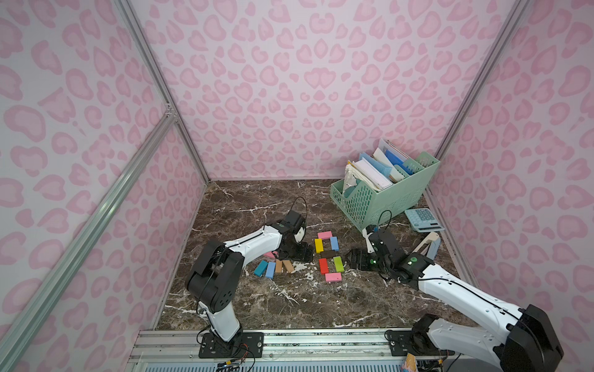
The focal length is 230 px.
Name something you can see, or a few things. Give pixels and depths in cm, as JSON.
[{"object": "red block", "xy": [323, 262], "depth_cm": 92.7}, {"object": "dark brown block", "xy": [325, 254], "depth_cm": 95.9}, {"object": "yellow block", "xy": [320, 246], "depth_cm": 97.3}, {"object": "green block", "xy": [339, 267], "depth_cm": 90.8}, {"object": "white papers stack", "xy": [356, 170], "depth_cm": 89.8}, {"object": "blue folder", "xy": [394, 159], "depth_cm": 99.5}]
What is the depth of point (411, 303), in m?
0.835
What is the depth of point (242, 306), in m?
0.835
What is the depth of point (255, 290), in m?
0.868
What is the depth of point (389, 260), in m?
0.622
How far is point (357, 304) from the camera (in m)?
0.835
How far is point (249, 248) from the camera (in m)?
0.545
